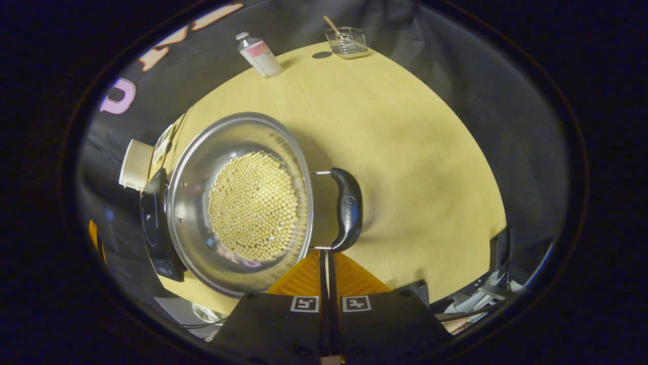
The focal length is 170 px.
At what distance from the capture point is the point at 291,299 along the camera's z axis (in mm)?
63

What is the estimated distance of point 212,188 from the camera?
251mm

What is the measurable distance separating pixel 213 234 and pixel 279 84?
0.39 meters

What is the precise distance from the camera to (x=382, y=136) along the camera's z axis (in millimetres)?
219

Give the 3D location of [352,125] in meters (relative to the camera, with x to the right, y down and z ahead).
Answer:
(0.043, -0.107, 0.233)

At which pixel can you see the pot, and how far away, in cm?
[240,203], 23.6 cm

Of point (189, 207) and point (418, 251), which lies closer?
point (418, 251)

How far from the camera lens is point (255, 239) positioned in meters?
0.22

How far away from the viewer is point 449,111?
0.661 feet

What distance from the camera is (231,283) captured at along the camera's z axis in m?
0.17

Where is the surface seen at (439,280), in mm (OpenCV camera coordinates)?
(168, 156, 153)

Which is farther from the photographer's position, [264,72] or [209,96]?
[209,96]

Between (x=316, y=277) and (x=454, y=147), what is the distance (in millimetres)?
271

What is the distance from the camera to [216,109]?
0.34 m

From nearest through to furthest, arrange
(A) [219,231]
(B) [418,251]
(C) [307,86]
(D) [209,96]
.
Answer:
1. (B) [418,251]
2. (A) [219,231]
3. (C) [307,86]
4. (D) [209,96]

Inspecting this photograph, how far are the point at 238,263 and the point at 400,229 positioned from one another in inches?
9.88

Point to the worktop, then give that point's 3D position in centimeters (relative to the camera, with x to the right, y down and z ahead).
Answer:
[405,141], at (12.0, -7.5, 21.0)

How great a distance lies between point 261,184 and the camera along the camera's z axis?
0.23 meters

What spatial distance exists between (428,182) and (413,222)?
6.5 cm
